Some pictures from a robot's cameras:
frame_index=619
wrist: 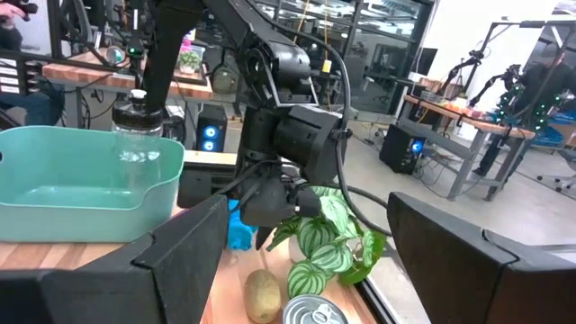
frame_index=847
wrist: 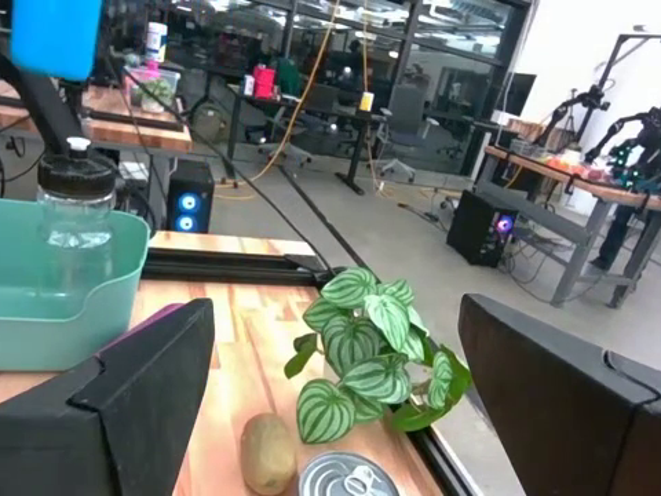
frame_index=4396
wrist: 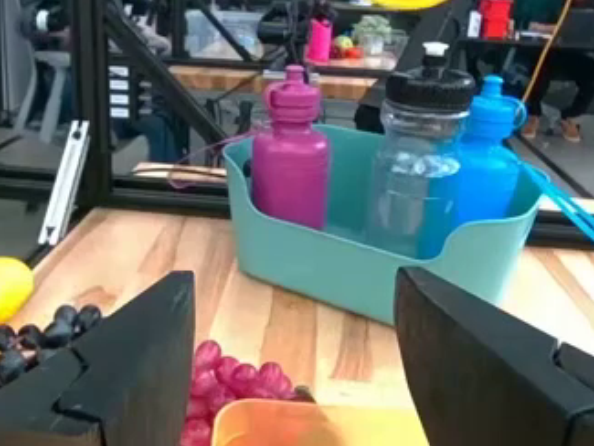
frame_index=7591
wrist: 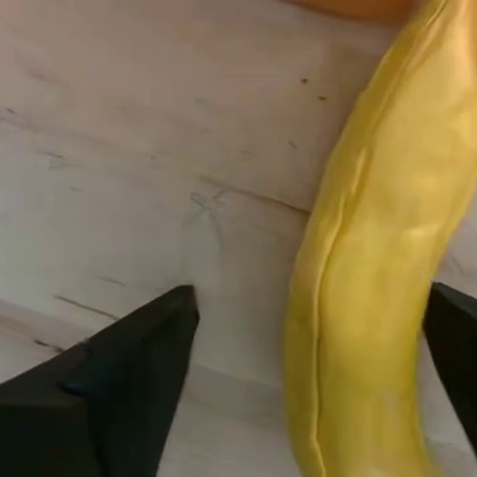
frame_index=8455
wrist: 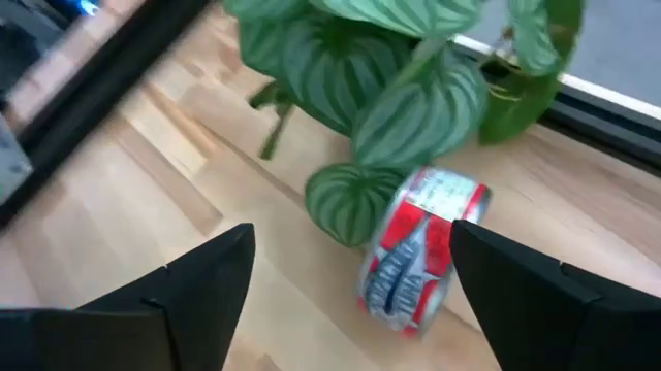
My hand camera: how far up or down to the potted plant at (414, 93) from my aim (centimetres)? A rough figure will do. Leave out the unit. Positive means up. 4
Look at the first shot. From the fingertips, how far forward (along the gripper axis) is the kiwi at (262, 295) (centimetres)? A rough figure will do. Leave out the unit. 20
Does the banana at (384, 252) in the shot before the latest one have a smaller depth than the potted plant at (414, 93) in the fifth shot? yes
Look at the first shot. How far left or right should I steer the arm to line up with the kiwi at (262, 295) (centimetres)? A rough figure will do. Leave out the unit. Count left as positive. 4
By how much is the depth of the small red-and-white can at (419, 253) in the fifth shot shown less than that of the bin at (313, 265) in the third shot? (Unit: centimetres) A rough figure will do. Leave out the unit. 39
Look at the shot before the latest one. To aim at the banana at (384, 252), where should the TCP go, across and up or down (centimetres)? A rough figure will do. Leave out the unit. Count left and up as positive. (-1, 2)
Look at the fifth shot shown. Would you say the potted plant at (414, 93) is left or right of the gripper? right
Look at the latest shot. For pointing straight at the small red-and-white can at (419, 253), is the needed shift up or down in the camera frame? down
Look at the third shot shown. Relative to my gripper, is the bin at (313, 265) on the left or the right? right
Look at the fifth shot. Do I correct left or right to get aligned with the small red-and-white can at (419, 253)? right
